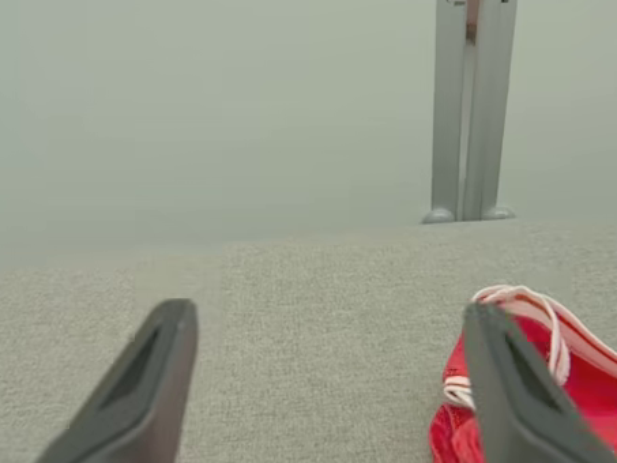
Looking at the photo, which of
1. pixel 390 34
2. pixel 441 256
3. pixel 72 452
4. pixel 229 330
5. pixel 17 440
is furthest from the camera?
pixel 390 34

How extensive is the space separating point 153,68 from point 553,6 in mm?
411

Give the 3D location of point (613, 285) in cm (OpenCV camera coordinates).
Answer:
(17.1, 2.9, 36.9)

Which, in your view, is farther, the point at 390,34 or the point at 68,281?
the point at 390,34

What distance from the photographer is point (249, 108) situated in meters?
0.725

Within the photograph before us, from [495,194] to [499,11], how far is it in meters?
0.201

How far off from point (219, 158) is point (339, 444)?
51.8cm

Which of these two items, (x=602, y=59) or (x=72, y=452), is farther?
(x=602, y=59)

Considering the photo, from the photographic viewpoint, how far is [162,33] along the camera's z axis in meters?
0.686

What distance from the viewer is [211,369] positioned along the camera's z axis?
323 mm

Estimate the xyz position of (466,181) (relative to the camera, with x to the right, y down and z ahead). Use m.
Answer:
(0.184, -0.059, 0.773)

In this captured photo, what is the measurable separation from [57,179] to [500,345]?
724mm

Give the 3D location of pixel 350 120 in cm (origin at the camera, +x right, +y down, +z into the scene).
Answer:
(4.7, -12.2, 73.6)

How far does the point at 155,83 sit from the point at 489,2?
35.0cm

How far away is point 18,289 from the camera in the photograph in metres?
0.424

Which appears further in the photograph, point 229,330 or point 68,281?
point 68,281

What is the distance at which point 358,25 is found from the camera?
0.693m

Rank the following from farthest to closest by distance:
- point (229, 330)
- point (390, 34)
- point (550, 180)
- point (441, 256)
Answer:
point (550, 180), point (390, 34), point (441, 256), point (229, 330)

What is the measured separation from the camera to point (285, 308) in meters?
0.371

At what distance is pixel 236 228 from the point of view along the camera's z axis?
2.566 feet

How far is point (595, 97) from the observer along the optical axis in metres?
0.726

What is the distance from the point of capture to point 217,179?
0.758 m

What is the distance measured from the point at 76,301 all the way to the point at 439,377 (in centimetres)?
22.4
